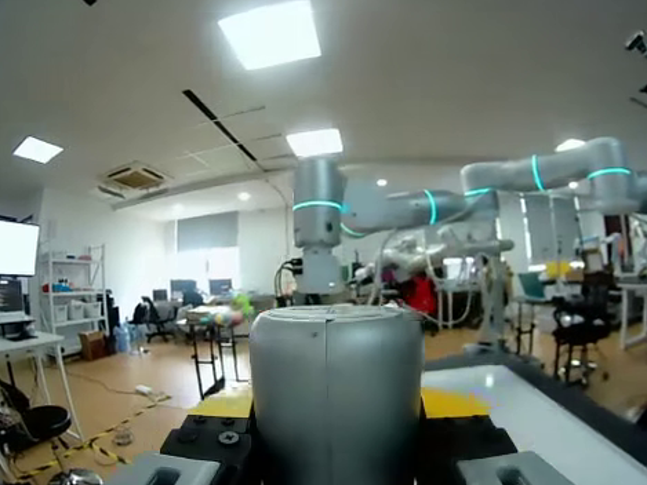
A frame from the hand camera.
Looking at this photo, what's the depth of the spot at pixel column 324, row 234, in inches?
21.7 inches or so.

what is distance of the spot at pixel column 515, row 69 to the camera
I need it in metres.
Close to 1.775 metres.

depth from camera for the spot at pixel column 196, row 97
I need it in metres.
Roughly 2.174 metres.

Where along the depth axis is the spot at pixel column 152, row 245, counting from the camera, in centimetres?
It's roughly 515.2 centimetres from the lens.

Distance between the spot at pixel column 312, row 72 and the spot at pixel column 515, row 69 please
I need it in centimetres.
The distance is about 173.5 centimetres.

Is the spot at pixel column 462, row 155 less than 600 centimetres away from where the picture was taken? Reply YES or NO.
YES

